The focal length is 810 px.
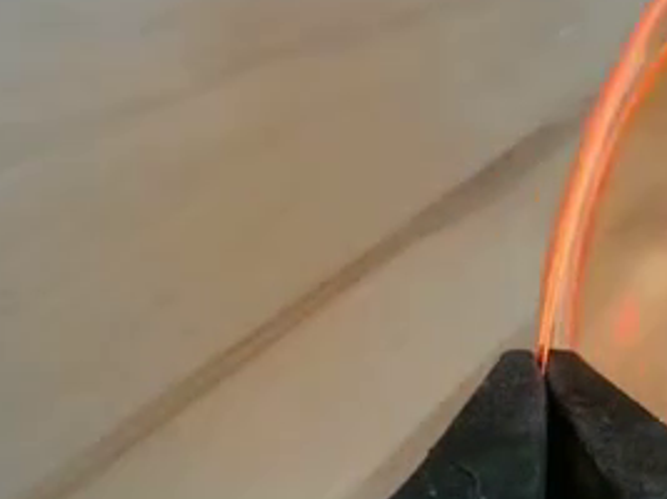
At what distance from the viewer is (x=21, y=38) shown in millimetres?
130

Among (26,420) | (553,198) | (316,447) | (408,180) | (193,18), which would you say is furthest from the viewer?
(553,198)

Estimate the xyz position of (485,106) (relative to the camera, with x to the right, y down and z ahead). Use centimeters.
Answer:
(4.2, -3.9, 21.7)

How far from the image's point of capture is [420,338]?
0.645 feet

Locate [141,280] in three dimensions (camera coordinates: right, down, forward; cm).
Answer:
(-3.2, 0.5, 14.3)

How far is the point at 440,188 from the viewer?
0.665 feet

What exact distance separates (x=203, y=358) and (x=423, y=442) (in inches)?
2.75

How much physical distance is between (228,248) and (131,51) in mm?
38

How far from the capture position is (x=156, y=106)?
0.145 meters

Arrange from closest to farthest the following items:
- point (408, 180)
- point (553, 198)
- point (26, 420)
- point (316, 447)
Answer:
1. point (26, 420)
2. point (316, 447)
3. point (408, 180)
4. point (553, 198)

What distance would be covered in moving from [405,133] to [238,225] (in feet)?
0.179

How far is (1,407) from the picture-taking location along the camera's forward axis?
12.7 cm

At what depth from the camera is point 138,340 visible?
0.143 m

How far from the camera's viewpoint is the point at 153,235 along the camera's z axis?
0.477 ft

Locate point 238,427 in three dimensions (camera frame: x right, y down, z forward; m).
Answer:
(-0.017, 0.034, 0.158)

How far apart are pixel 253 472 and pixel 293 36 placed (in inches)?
3.43

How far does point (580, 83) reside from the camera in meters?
0.256

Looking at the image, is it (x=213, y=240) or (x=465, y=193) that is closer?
(x=213, y=240)

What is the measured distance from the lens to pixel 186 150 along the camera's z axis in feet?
0.492

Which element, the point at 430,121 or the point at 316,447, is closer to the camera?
the point at 316,447

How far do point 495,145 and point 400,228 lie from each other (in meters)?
0.047

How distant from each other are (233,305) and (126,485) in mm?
36

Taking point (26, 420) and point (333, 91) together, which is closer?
point (26, 420)
